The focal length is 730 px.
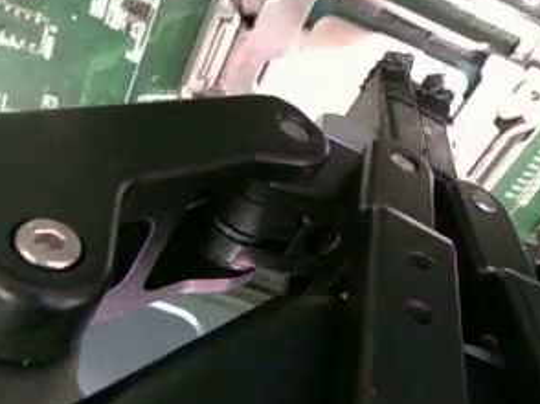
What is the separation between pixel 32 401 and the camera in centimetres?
7.3

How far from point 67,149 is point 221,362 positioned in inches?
1.25

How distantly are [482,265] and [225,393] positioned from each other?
48 millimetres

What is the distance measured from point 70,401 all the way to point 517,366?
5.1 cm

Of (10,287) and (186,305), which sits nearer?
(10,287)

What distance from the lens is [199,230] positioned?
4.31 inches

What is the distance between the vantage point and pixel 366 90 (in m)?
0.149

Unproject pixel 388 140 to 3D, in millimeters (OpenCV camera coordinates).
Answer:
(20, -10, 122)

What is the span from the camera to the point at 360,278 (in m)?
0.085

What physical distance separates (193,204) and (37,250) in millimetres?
36

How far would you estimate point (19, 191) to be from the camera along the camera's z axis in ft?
0.259

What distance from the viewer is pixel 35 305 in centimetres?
7.0

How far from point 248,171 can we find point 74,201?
28 mm

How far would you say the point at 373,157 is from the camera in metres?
0.115

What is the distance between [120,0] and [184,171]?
0.310ft

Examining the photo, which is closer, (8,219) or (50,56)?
(8,219)

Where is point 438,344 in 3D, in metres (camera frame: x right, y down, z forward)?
(0.018, 0.015, 0.078)

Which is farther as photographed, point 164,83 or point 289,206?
point 164,83

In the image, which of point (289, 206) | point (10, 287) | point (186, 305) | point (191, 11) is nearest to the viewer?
point (10, 287)

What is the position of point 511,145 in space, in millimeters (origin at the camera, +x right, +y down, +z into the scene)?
(61, -14, 178)

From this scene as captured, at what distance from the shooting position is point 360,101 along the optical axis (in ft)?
0.488

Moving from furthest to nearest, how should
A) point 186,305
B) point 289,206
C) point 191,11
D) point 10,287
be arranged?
point 186,305, point 191,11, point 289,206, point 10,287

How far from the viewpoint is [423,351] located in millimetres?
76
